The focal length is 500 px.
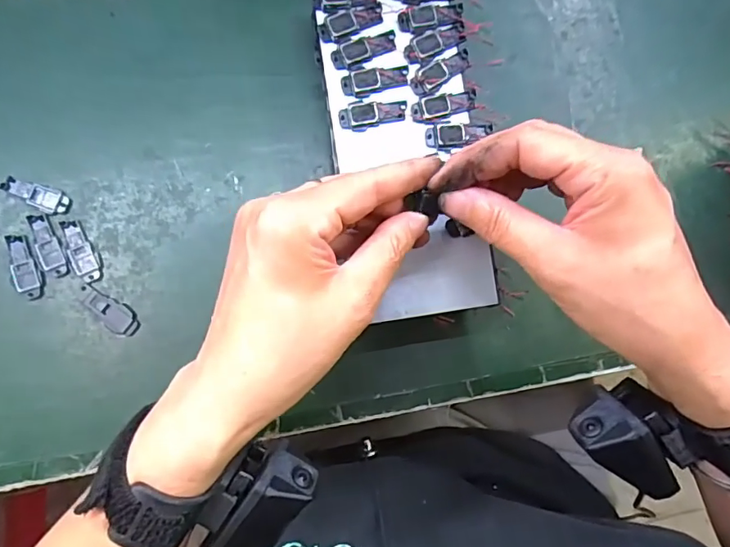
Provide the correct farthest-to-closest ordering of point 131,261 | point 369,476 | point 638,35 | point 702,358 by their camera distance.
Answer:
point 638,35 > point 131,261 > point 369,476 > point 702,358

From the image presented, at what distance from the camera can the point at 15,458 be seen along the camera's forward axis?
0.962 feet

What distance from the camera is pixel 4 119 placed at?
0.31 meters

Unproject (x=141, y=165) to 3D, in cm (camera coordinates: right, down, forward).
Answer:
(-14.0, -6.8, 31.5)

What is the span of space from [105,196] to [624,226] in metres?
0.29

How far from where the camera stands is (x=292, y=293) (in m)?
0.20

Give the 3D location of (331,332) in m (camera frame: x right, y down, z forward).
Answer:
(-0.014, 0.024, 0.205)

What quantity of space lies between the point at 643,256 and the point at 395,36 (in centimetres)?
19.0

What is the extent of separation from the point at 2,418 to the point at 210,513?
6.00 inches

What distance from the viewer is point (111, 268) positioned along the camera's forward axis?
12.12 inches

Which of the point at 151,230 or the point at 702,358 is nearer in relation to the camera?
the point at 702,358

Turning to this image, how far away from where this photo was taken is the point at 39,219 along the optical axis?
30.5 cm

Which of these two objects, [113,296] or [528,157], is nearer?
[528,157]

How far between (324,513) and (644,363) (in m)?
0.16

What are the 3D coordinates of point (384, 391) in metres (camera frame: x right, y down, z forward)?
(0.012, 0.075, 0.319)

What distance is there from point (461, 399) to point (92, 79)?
31.0cm

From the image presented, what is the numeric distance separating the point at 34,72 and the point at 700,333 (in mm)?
389

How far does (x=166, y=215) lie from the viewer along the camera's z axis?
1.032 feet

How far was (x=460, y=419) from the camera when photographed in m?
0.45

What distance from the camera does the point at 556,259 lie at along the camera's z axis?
0.681 ft

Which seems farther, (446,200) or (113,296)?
(113,296)

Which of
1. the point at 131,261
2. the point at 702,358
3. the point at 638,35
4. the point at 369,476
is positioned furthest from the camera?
the point at 638,35

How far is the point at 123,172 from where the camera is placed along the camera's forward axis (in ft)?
1.03
